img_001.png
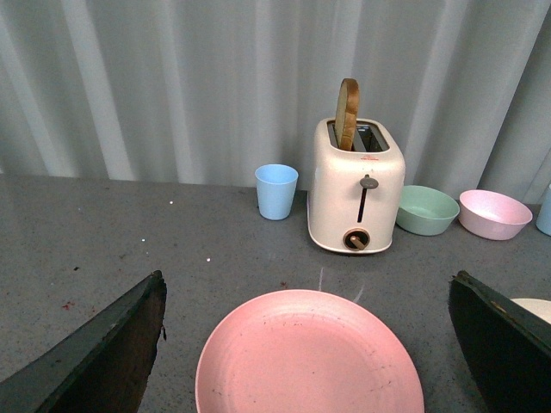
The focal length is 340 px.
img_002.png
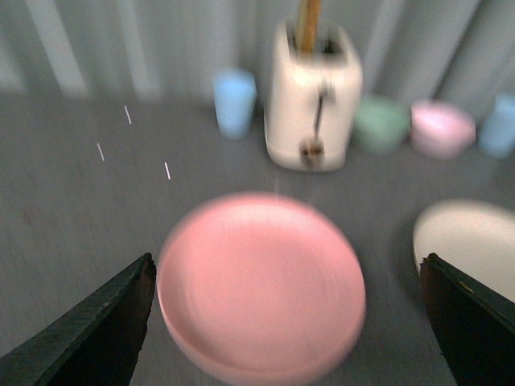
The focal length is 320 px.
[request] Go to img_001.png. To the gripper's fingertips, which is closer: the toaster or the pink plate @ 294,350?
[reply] The pink plate.
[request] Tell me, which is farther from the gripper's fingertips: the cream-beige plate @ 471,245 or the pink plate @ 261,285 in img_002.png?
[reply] The cream-beige plate.
